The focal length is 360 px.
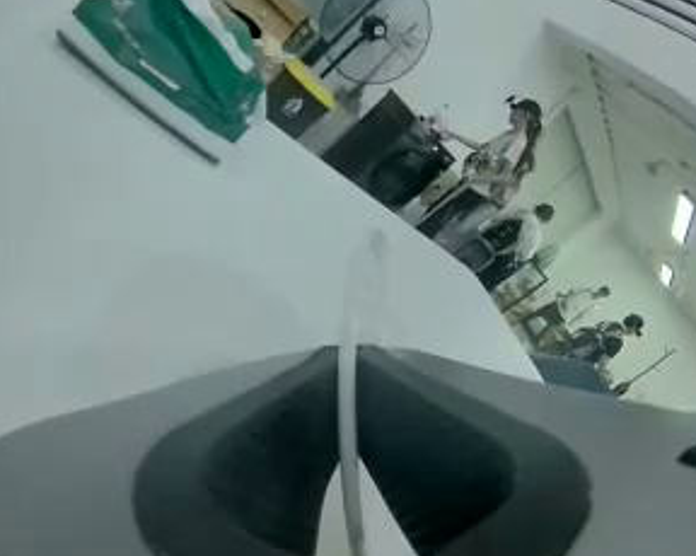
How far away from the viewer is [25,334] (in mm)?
113

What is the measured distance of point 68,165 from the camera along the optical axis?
0.521 feet

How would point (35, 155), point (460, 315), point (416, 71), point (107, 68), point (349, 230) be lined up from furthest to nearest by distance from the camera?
point (416, 71) > point (460, 315) > point (349, 230) > point (107, 68) > point (35, 155)

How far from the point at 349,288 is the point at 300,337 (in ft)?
0.326

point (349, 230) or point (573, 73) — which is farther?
point (573, 73)

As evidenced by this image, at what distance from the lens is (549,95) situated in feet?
10.639

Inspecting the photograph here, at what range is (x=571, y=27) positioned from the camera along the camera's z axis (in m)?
2.369

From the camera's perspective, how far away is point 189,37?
0.219 meters

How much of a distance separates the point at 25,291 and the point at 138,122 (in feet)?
0.516

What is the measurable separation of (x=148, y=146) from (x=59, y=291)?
13.2 cm

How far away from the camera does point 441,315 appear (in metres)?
0.494

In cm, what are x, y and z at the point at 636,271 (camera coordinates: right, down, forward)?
(442.7, 15.8, 489.7)

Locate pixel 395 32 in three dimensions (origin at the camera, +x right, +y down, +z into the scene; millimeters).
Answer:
(368, -1795, 2266)

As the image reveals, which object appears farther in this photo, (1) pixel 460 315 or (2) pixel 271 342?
(1) pixel 460 315

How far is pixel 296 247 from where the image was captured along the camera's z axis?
305 millimetres

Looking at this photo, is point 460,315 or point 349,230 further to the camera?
point 460,315

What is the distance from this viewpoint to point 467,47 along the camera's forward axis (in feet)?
8.309

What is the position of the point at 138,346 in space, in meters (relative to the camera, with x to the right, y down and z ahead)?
(-0.091, 0.034, 0.153)

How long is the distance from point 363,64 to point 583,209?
4.828m

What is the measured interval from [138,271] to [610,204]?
6945 mm

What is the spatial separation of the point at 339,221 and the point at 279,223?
4.75 inches

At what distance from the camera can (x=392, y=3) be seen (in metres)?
2.140

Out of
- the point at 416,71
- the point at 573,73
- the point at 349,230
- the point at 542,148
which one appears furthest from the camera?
the point at 542,148
